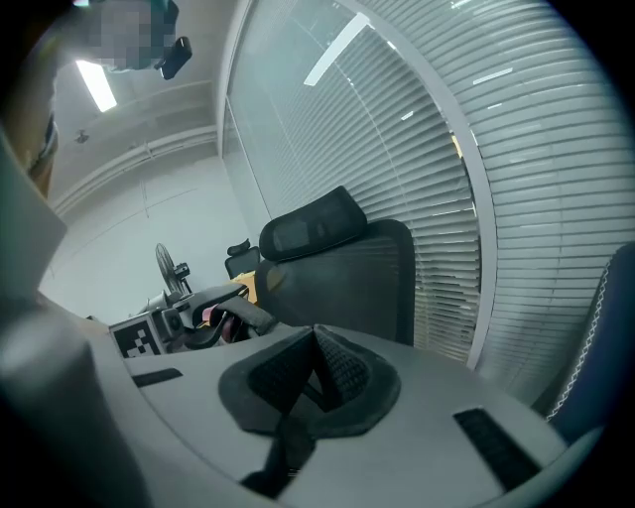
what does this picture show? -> it's a fisheye shot from a gripper's camera in an office, with a black mesh chair in front of glass and white blinds.
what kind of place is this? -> it looks like an office with white walls and glass partitions.
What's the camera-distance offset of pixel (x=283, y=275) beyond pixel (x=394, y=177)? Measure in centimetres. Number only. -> 15.7
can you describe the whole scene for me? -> a fisheye wrist-camera view looks past a pale gripper with dark pads toward a black mesh office chair with a headrest. behind it are glass panels with white horizontal blinds, and off to the left there's a fan, another chair and some clutter against a white wall. a person with a blurred-out face is partly visible at the top left, and something dark blue is at the right edge.
